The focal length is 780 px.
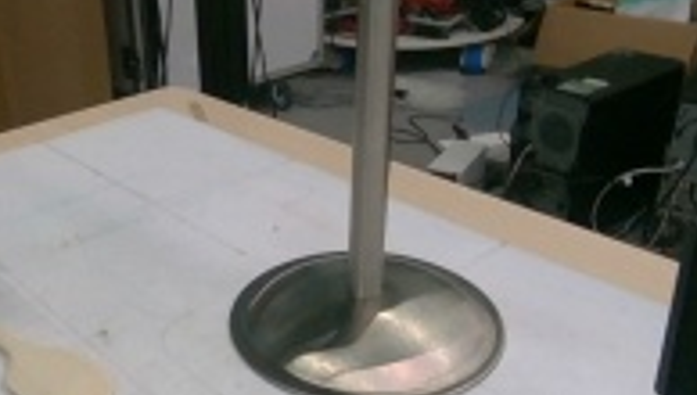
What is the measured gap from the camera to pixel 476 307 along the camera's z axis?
44.6 centimetres

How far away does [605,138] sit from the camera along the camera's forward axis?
1.817 m

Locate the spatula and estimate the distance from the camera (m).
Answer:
[55, 382], 0.377 m

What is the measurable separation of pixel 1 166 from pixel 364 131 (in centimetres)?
38.4

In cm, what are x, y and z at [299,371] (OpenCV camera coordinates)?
(-2.5, 8.7, 38.9)

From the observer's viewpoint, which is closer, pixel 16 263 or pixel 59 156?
pixel 16 263

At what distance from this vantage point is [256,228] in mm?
538

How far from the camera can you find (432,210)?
1.889ft

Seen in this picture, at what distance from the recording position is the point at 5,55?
1.984 m

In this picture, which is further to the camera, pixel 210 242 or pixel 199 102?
pixel 199 102

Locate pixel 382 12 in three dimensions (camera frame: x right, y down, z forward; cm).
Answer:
(1.4, -8.4, 36.6)

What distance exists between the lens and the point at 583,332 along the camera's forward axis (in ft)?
1.438

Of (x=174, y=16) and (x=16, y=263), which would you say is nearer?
(x=16, y=263)

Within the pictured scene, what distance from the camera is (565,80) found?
184.7 centimetres

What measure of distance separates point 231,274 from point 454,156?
5.185 ft

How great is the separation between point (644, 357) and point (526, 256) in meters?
0.107

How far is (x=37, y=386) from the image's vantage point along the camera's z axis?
1.227 ft

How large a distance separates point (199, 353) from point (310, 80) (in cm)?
278.9
